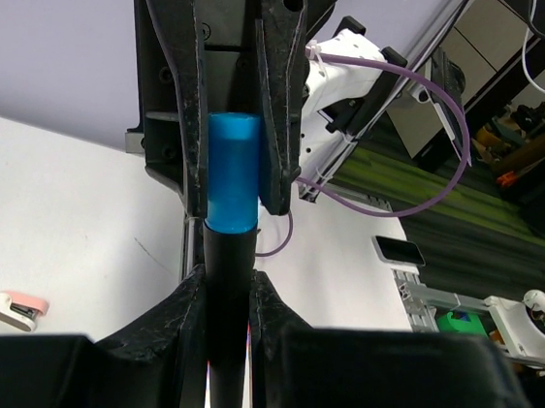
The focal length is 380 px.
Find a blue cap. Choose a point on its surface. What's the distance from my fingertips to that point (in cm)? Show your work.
Where the fingertips would meet: at (229, 275), depth ≈ 14.9 cm
Blue cap: at (233, 132), depth ≈ 10.5 cm
Ahead = object depth − fingertip depth = 10.5 − 14.9 = -4.4 cm
Right of the fingertips ≈ 0.3 cm
Down from the fingertips ≈ -4.4 cm
Distance = √(ahead² + right² + down²) = √((-4.4)² + 0.3² + (-4.4)²) = 6.2 cm
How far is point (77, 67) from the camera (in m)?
0.691
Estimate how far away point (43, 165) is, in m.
0.686
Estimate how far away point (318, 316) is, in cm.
73.8
